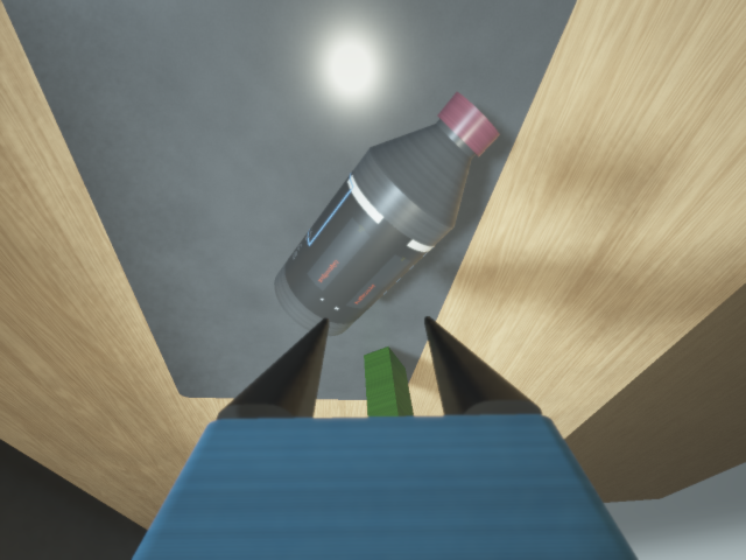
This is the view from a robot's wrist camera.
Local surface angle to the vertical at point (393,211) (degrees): 67
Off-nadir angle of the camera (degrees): 40
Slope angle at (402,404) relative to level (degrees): 90
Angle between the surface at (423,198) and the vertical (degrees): 56
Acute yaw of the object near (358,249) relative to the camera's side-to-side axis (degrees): 52
